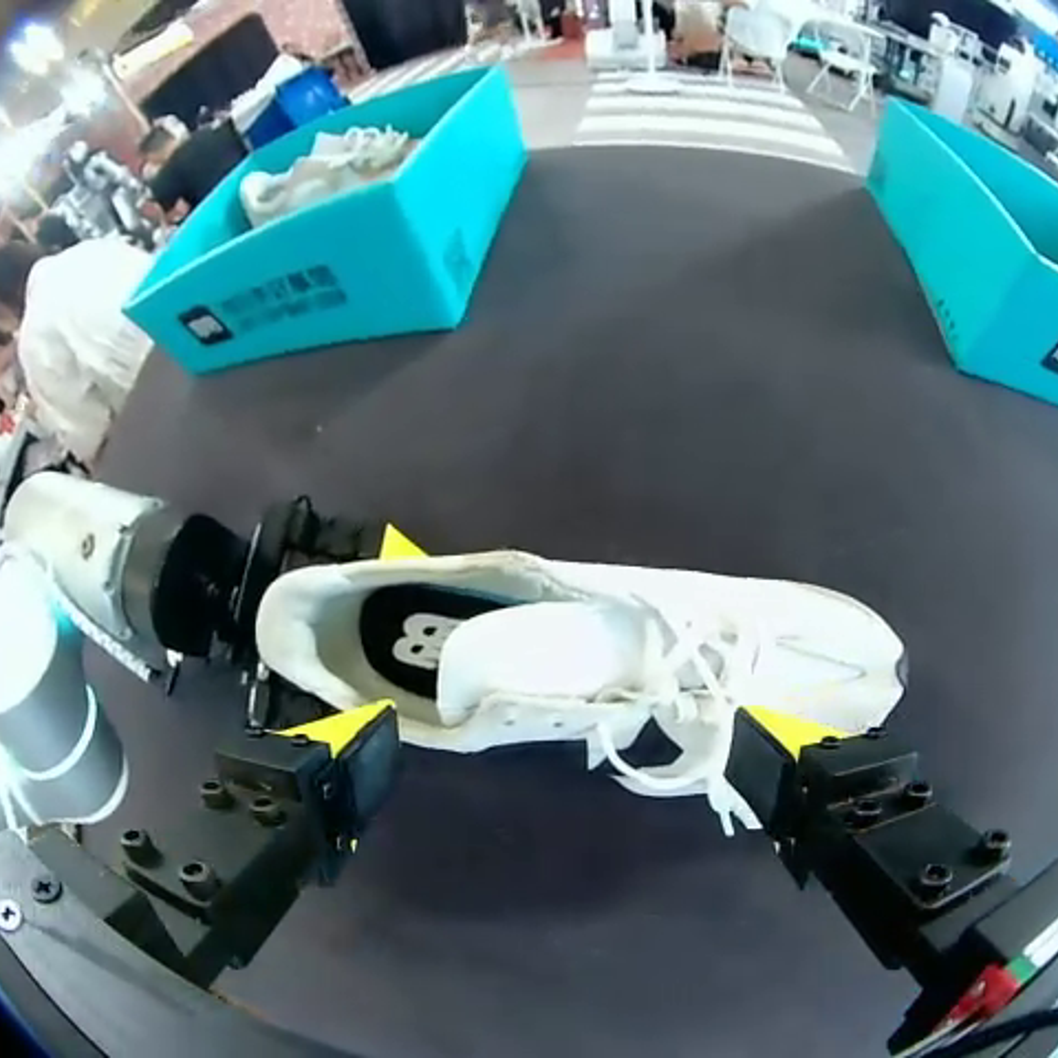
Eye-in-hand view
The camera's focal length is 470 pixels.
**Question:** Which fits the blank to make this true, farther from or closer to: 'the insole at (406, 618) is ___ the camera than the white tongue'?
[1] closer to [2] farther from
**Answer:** [2]

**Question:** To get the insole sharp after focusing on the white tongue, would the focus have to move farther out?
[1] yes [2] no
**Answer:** [1]

